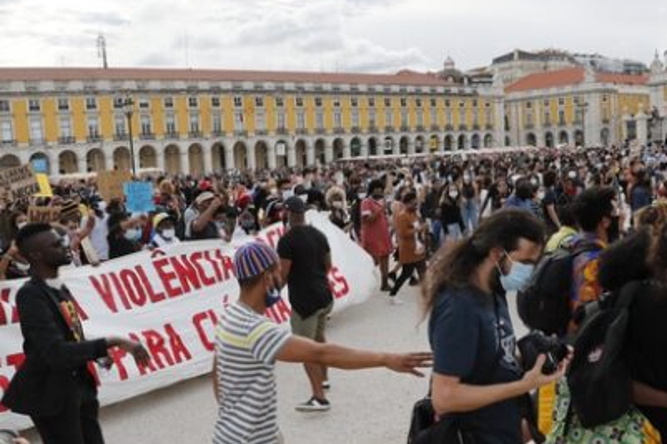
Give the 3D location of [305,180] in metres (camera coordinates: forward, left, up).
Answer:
(14.68, 0.59, 0.86)

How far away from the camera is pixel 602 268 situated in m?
2.44

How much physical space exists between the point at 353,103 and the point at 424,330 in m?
72.8

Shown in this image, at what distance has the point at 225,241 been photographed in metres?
6.76

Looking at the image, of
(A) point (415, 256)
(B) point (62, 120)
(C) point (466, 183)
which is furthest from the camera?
(B) point (62, 120)

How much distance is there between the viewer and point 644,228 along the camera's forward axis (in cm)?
254

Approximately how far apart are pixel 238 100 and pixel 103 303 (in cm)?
6738

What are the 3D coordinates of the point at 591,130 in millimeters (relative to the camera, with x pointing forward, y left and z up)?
(76429, -28174, 9984)

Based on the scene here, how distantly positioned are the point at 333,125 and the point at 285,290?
71390 millimetres

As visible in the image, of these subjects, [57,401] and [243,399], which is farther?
[57,401]

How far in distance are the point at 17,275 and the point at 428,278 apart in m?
4.74

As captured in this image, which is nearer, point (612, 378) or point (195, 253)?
point (612, 378)

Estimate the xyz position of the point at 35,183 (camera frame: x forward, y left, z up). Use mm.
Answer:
(17805, 7468, 958)

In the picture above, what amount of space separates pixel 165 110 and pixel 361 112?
22683 millimetres

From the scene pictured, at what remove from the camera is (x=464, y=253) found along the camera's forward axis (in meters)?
2.32

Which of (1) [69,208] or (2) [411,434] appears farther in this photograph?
(1) [69,208]

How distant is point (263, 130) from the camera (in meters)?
72.9

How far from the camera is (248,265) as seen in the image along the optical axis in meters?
2.50

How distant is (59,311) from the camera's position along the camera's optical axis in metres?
3.16

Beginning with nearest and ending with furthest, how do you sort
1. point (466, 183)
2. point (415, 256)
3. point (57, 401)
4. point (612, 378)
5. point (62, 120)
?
1. point (612, 378)
2. point (57, 401)
3. point (415, 256)
4. point (466, 183)
5. point (62, 120)

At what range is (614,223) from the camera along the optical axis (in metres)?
4.11

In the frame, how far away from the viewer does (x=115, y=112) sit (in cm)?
6561

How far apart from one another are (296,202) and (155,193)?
989 cm
